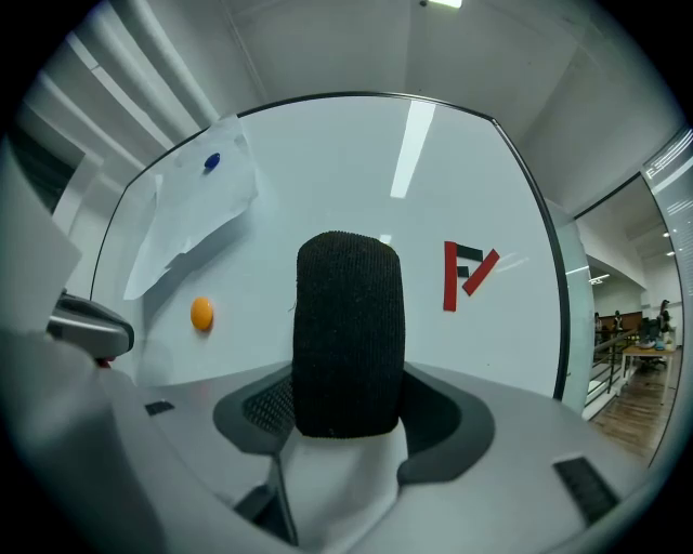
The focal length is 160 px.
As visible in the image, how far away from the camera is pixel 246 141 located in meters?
0.18

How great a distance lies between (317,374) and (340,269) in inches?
2.36

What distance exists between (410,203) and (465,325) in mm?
110

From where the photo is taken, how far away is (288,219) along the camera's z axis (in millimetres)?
138

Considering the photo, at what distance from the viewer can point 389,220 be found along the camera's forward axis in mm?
130

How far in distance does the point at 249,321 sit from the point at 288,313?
3.6 cm

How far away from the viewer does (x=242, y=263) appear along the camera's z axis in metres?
0.13

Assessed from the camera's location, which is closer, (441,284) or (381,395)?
(381,395)

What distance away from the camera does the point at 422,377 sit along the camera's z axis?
0.07 metres

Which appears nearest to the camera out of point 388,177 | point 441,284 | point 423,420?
point 423,420

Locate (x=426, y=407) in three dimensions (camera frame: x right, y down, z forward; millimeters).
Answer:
(39, 64, 64)

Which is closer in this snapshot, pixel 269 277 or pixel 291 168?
pixel 269 277

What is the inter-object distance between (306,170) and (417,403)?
21.4 centimetres

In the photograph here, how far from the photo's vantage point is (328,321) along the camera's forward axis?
87 millimetres

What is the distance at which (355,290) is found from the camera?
90mm

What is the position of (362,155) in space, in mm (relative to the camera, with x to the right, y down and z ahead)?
(15, -134, 151)

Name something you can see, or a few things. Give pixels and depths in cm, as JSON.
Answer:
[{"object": "black felt eraser", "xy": [349, 330], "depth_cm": 8.5}]

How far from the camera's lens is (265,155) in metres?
0.17
